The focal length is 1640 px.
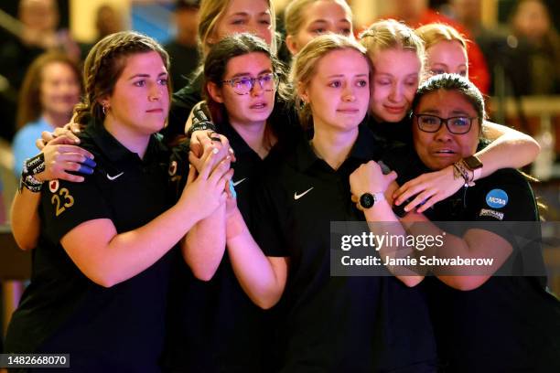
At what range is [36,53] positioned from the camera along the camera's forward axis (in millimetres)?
12164

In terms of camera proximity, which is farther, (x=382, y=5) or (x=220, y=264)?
(x=382, y=5)

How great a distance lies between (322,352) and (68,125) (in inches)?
44.7

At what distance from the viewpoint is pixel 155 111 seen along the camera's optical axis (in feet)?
16.3

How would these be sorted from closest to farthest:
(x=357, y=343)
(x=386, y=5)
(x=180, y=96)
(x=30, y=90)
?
1. (x=357, y=343)
2. (x=180, y=96)
3. (x=30, y=90)
4. (x=386, y=5)

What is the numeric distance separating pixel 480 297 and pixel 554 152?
8.50 meters

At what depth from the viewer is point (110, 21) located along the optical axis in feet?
39.4

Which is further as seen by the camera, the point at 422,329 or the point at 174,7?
the point at 174,7

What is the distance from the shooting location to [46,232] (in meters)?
4.91

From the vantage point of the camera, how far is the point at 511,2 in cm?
1599

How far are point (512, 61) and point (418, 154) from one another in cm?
809

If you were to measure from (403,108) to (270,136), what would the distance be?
1.47 feet

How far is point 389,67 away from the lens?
540cm

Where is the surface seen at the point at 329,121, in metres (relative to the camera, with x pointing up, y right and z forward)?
(0.20, 0.15, 5.00)

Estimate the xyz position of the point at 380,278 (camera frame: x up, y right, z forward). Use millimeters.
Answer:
(-272, 297, 4867)

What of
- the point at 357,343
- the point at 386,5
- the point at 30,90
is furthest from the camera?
the point at 386,5

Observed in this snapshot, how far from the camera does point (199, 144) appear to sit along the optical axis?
4.92 meters

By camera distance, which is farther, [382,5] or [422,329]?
[382,5]

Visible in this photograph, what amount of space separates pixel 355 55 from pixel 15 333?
134cm

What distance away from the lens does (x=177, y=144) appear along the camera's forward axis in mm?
5367

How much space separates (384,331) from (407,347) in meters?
0.10

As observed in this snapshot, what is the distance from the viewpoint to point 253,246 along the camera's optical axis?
4.97m

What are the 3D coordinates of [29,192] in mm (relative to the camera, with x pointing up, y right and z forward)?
(-18, -753, 4945)
